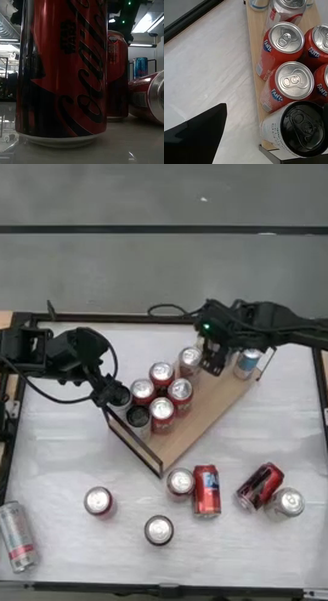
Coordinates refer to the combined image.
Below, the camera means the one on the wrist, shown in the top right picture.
more remote of the point at (309, 54) and the black-topped can at (302, 128) = the point at (309, 54)
point-to-point distance the point at (172, 97)–the point at (275, 50) = 25.4 cm
the point at (291, 37) depth value = 21.2 cm
larger camera distance the point at (275, 50) or the point at (172, 97) = the point at (172, 97)
the point at (200, 16) observed depth = 40.8 cm
the point at (300, 112) depth value = 14.6 cm
estimated depth of the point at (270, 111) = 26.3 cm
the point at (291, 37) distance from the point at (200, 16) = 29.3 cm
